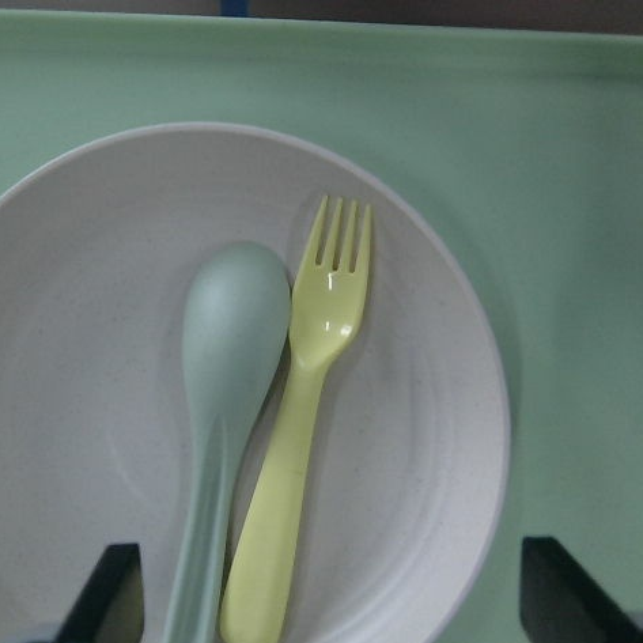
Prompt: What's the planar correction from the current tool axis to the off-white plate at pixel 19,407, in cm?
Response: Move the gripper 10.8cm left and 2.2cm up.

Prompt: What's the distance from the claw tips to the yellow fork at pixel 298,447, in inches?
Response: That's about 2.3in.

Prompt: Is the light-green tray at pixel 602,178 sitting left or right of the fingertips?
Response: Right, judging by the image.

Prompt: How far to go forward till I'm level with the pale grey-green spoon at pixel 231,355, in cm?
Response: Something like 5.6cm.

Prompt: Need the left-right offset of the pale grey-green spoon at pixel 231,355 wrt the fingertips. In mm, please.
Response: Estimate: 29mm left.

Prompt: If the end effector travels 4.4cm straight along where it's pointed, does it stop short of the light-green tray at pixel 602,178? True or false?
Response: True.

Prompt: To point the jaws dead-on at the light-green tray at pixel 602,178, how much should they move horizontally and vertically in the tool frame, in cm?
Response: Move the gripper 10.3cm right and 10.4cm up.

